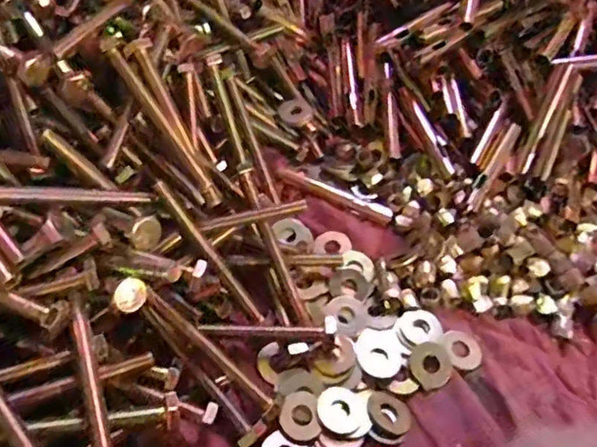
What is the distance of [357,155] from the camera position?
41.4 cm

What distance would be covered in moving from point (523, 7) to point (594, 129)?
0.355ft

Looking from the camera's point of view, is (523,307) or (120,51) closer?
(120,51)

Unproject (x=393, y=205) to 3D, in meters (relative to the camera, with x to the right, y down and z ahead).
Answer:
(0.064, -0.013, 0.392)

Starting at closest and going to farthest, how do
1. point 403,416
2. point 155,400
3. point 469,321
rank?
point 155,400 → point 403,416 → point 469,321

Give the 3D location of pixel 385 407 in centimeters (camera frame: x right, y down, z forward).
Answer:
(4.6, 10.0, 31.8)

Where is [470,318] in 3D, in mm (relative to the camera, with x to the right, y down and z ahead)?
(105, 58, 360)

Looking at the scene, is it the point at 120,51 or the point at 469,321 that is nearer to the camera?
the point at 120,51

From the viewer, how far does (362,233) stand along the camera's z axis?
1.263 feet

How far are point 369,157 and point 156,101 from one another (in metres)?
0.16

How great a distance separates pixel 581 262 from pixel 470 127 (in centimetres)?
12.0

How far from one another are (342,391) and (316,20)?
285 millimetres

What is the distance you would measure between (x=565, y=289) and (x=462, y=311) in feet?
0.21

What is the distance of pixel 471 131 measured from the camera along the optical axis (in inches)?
16.57

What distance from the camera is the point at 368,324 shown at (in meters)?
0.34

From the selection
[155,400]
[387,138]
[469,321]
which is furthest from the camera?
[387,138]

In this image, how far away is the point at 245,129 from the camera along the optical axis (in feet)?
1.28

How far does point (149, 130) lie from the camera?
12.50 inches

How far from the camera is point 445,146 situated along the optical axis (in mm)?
421

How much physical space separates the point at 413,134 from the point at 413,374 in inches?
6.92

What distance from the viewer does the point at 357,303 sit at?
0.35m

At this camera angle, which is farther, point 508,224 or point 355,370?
point 508,224

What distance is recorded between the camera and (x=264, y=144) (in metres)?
0.42
